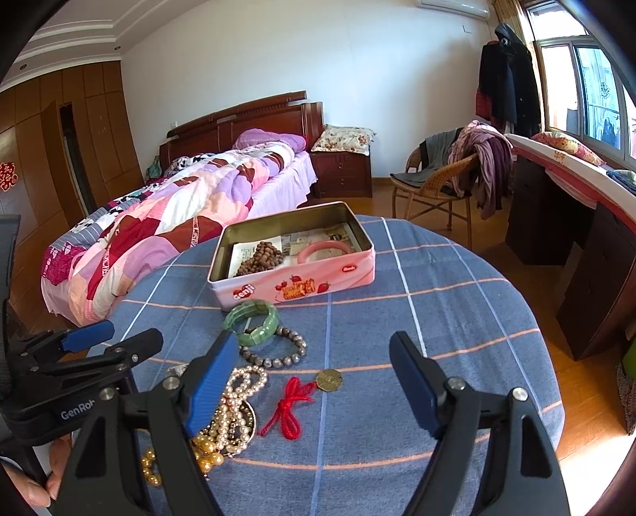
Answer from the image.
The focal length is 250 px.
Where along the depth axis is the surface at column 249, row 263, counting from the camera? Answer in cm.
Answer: 32.0 centimetres
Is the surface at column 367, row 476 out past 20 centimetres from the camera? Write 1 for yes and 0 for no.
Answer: 0
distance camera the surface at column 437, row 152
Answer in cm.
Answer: 119.6 centimetres
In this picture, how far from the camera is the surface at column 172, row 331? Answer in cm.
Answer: 26.6 centimetres
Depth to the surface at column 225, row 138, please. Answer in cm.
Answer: 218.2 centimetres
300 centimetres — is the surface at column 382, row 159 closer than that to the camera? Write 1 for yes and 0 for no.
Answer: 1
